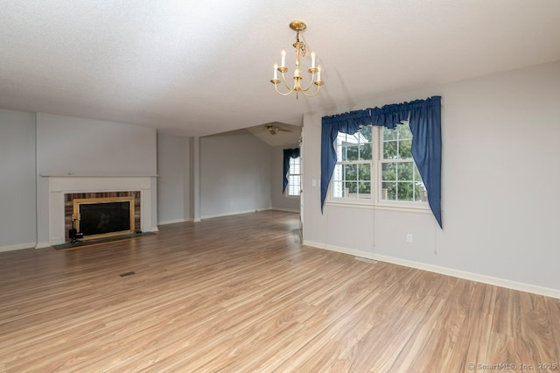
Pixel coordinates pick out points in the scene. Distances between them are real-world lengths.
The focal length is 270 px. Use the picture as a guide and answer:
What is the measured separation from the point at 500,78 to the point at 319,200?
300 cm

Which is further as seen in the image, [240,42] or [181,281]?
[181,281]

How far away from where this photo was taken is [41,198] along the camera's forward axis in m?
5.06

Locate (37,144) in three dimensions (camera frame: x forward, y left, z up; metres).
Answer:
(5.01, 4.51, 0.79)

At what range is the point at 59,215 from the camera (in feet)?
17.0

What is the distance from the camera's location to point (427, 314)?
98.2 inches

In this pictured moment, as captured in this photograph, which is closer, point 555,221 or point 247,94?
point 555,221

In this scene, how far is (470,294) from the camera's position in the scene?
293 centimetres

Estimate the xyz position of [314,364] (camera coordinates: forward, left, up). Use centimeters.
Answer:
(183, -24, -121)

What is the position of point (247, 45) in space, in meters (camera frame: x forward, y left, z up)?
(2.49, 0.30, 1.31)

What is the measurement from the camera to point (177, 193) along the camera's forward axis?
779cm

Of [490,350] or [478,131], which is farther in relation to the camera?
[478,131]

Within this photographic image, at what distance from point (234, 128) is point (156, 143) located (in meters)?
1.98

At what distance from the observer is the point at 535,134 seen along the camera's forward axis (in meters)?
3.00

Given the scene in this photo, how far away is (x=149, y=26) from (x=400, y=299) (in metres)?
3.44

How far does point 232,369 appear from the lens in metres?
1.78

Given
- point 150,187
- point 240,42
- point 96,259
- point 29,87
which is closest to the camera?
point 240,42

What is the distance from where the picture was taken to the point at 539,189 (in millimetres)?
2980

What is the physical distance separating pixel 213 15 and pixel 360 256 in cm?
378

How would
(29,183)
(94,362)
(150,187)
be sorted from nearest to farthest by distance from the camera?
(94,362), (29,183), (150,187)

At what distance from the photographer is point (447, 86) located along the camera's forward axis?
11.6 ft

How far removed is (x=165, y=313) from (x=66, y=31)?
2.61 metres

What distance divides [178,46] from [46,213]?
469 cm
